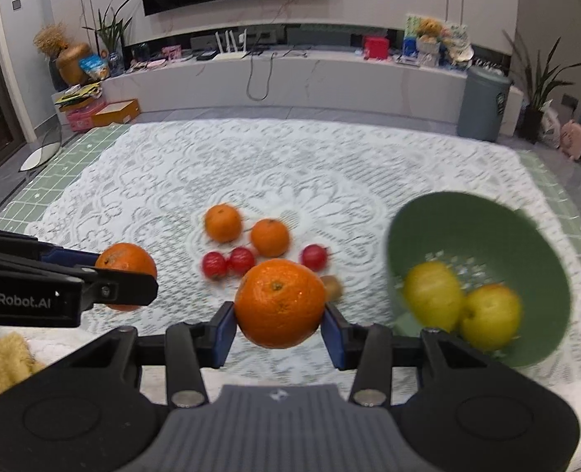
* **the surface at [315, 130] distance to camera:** 23 inches
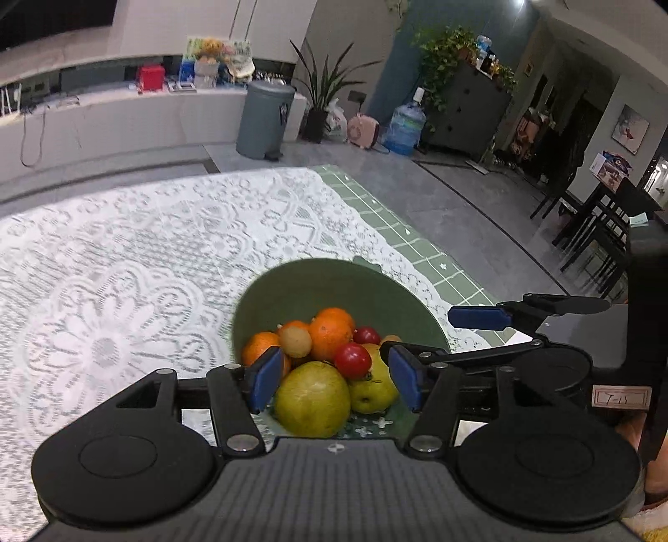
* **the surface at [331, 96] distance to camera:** 71 inches
